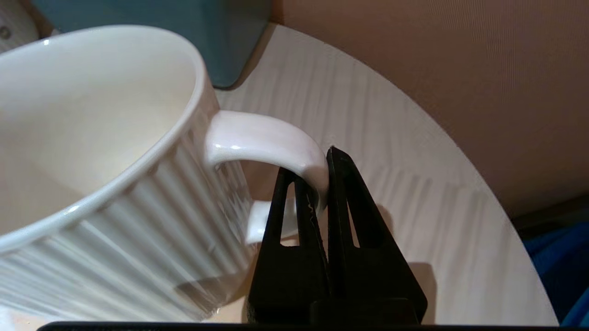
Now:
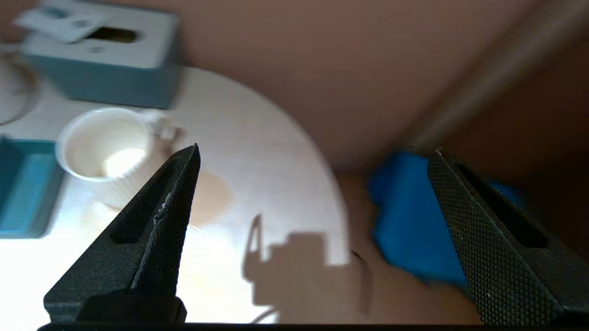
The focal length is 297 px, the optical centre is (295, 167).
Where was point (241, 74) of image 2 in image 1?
[366, 45]
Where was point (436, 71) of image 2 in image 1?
out of view
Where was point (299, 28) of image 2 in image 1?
out of view
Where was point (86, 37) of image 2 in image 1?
out of view
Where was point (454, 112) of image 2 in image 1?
out of view
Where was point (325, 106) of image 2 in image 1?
[492, 122]
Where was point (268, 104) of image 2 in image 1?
[413, 103]
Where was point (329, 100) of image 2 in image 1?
[506, 113]
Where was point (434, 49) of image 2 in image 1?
out of view
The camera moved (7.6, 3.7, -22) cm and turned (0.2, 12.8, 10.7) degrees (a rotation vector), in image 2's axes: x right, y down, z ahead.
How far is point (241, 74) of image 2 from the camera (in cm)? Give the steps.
In image 1: (366, 45)
Lens distortion: small
Without the rotation = (366, 45) rotated by (-0.2, -12.8, -10.7) degrees = (276, 44)
Disparity in x = 276 - 241 = 35 px
Pixels from centre = 276 - 295 = -19 px
Depth = (focal length * move right - pixels from centre * move ahead) / disparity = (297 * 7.6 - (-19) * (-22)) / 35 = (2257.2 - 418) / 35 = 1839.2 / 35 = 52.5 cm
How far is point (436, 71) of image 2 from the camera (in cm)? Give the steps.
In image 1: out of view, so can't triangulate
Depth: about 51.3 cm
